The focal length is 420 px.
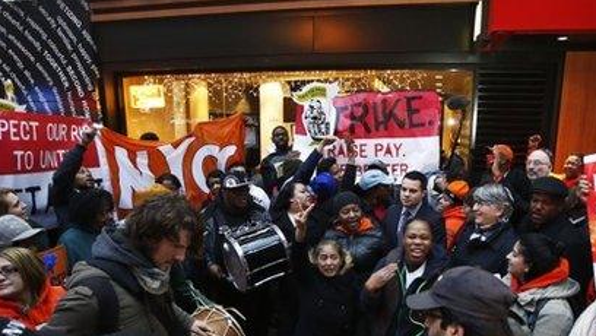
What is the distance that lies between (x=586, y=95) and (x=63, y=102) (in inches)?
396

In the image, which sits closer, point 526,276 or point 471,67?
point 526,276

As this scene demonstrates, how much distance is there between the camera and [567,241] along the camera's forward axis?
3181mm

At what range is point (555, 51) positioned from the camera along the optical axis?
6.67 m

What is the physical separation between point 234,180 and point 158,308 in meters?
1.96

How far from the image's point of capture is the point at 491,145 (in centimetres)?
727

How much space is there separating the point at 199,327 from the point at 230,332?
21 cm

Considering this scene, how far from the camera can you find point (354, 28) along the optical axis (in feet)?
24.9

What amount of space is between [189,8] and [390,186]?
570cm

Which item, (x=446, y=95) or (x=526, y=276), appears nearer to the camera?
(x=526, y=276)

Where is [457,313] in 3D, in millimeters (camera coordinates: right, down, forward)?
(659, 597, 1652)

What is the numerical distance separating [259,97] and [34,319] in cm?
791

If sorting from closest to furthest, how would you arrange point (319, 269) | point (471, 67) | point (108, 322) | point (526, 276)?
point (108, 322), point (526, 276), point (319, 269), point (471, 67)

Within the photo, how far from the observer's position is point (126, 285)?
2.23m

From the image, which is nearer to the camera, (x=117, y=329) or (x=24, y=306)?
(x=117, y=329)

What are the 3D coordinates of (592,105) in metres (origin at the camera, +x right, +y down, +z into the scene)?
(4.88, -1.03, 6.52)

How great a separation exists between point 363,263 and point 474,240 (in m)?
1.03

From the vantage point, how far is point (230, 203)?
430 cm

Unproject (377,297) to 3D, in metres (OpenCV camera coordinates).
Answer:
(0.60, 0.97, 3.06)

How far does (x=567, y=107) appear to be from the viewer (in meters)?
6.65

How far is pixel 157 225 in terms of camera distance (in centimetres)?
229

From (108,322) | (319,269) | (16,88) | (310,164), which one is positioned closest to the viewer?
(108,322)

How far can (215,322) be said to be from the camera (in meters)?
2.96
